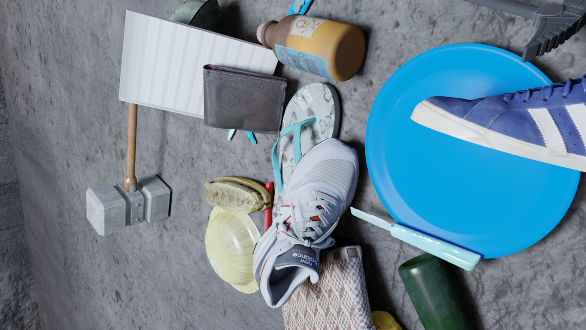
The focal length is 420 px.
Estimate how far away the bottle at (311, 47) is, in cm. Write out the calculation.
Edge pixels: (257, 28), (363, 60)
True span parallel to the image plane: about 14.4 cm
Span in pixels = sqrt((363 - 257)^2 + (60 - 28)^2) = 111 px
Distance = focal length * true span / span in pixels = 420 * 14.4 / 111 = 54.5 cm
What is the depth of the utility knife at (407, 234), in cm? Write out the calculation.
Edge pixels: (350, 212), (478, 263)
True span parallel to the image plane: about 15.9 cm
Span in pixels = sqrt((478 - 350)^2 + (263 - 212)^2) = 138 px
Distance = focal length * true span / span in pixels = 420 * 15.9 / 138 = 48.4 cm
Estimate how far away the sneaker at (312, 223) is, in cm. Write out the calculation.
Edge pixels: (339, 139), (269, 306)
True span parallel to the image plane: about 23.3 cm
Span in pixels = sqrt((339 - 269)^2 + (306 - 139)^2) = 181 px
Distance = focal length * true span / span in pixels = 420 * 23.3 / 181 = 54.1 cm
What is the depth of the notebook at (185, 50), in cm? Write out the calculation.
Edge pixels: (123, 35), (273, 73)
True span parallel to the image plane: about 22.7 cm
Span in pixels = sqrt((273 - 123)^2 + (73 - 35)^2) = 155 px
Distance = focal length * true span / span in pixels = 420 * 22.7 / 155 = 61.5 cm
